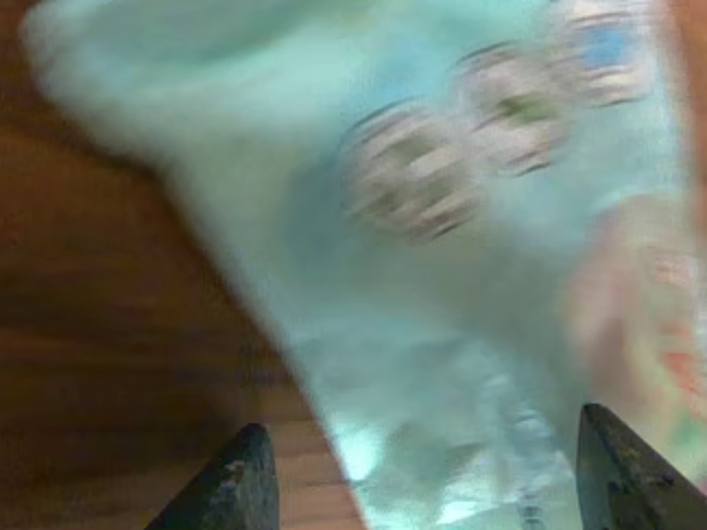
(1) Robot, is the mint-green pouch under 10 centimetres from your finger tips?
A) No
B) Yes
Solution: B) Yes
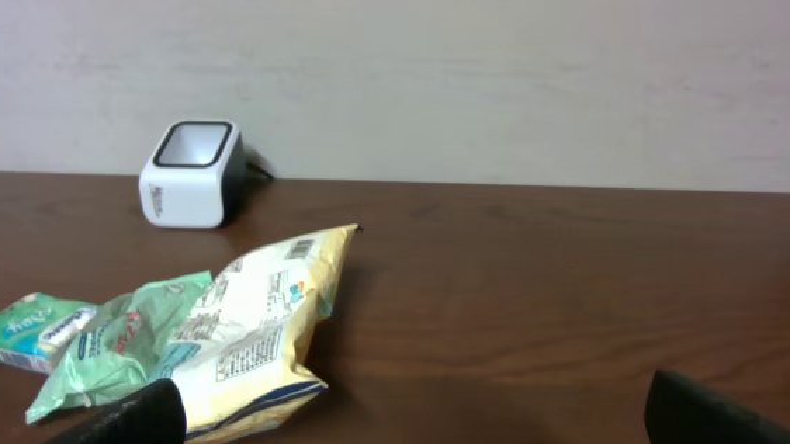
(2) Robot, is the small teal pack at column 23, row 337 under 74 centimetres from your finger tips?
A) Yes
B) No
Solution: A) Yes
